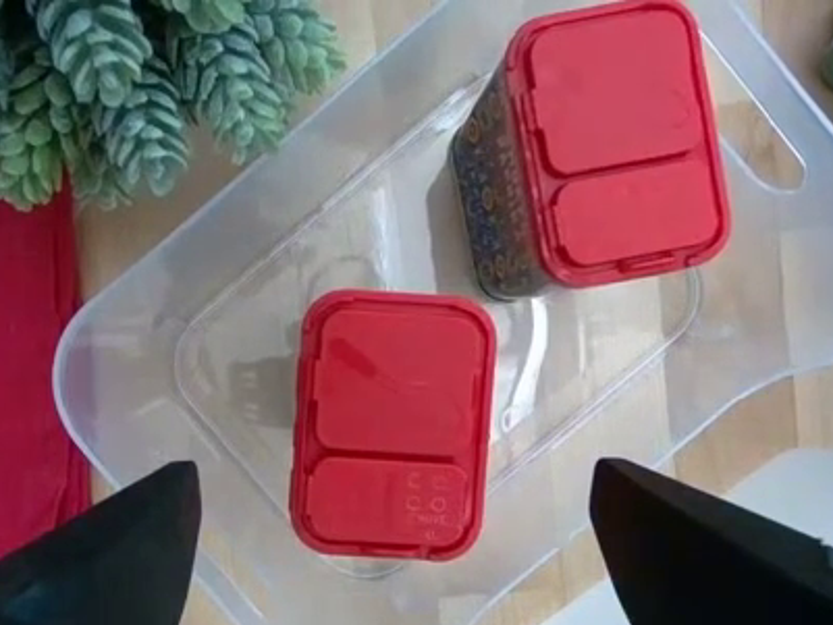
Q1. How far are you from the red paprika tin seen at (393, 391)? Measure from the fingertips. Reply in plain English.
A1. The red paprika tin seen at (393, 391) lies roughly 0.058 m from the fingertips.

